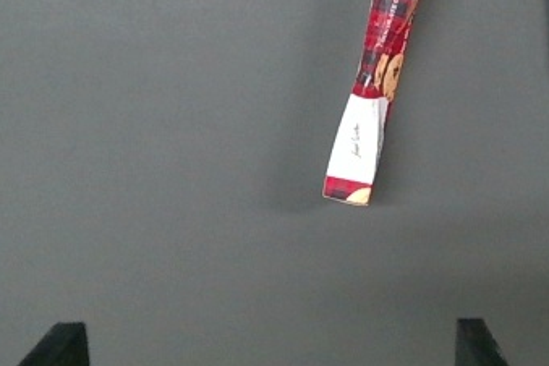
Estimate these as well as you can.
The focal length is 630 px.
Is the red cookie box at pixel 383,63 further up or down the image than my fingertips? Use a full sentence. The red cookie box at pixel 383,63 is further up in the image.
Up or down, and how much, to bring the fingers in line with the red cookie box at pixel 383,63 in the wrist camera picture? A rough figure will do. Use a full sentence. In the gripper frame, the vertical correction needed to align with the red cookie box at pixel 383,63 is 4 cm up.
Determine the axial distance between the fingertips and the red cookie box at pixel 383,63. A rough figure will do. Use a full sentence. The along-axis distance from the fingertips to the red cookie box at pixel 383,63 works out to 37 cm.
